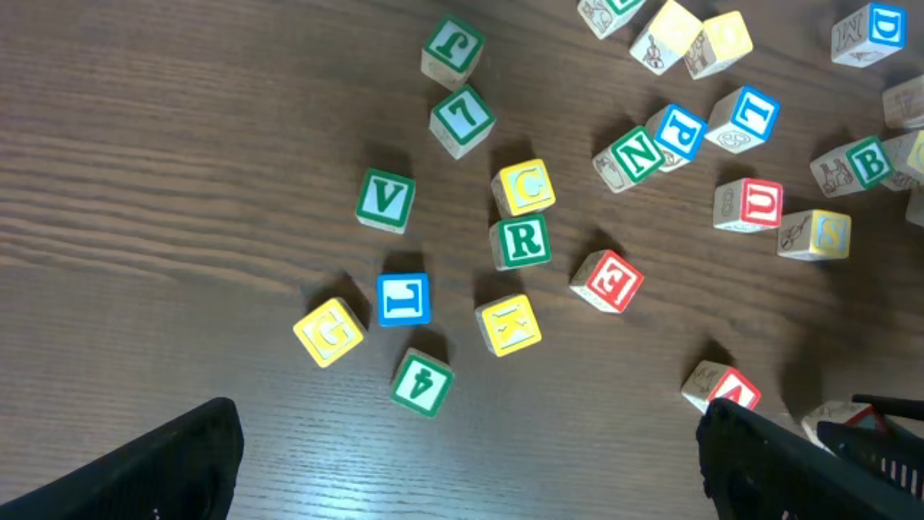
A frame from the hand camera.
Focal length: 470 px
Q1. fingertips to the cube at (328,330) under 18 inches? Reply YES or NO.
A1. YES

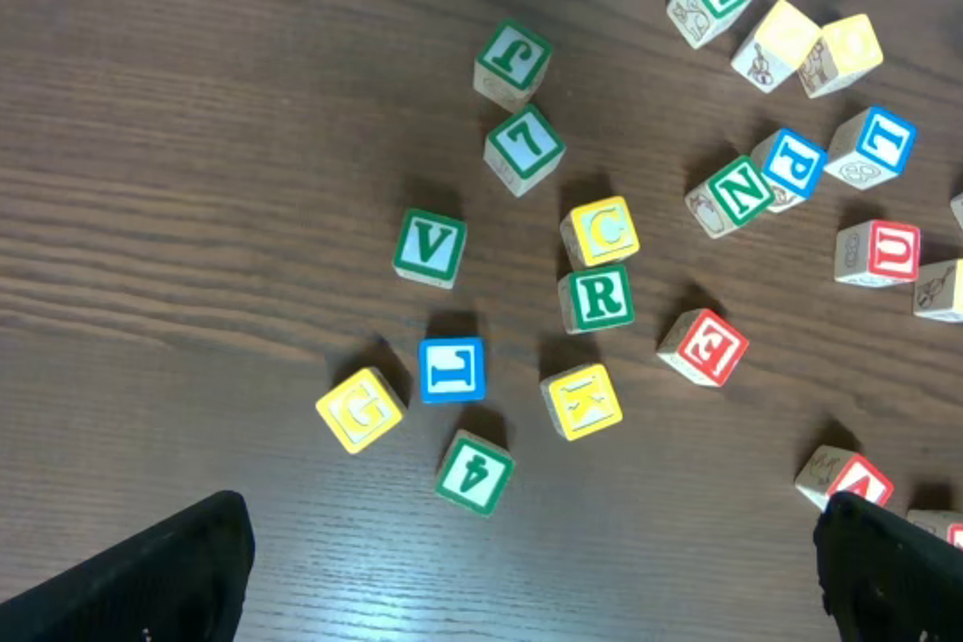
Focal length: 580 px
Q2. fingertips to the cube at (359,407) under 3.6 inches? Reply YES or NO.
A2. NO

